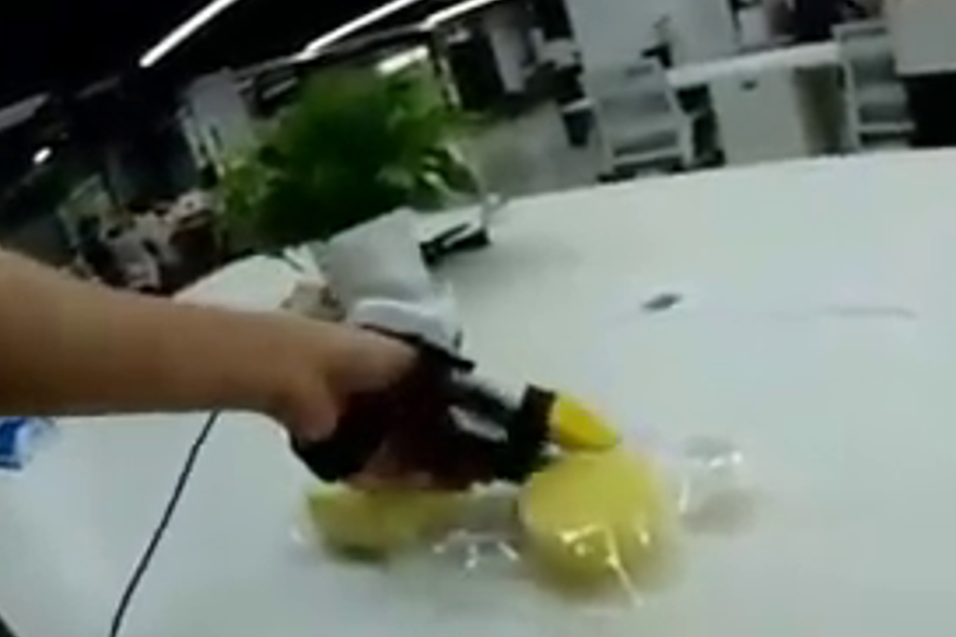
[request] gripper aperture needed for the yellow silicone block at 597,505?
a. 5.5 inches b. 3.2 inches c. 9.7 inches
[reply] b
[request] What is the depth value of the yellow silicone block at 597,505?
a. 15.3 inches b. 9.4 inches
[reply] a
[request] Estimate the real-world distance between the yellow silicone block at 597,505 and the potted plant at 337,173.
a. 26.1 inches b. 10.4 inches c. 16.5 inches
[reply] a
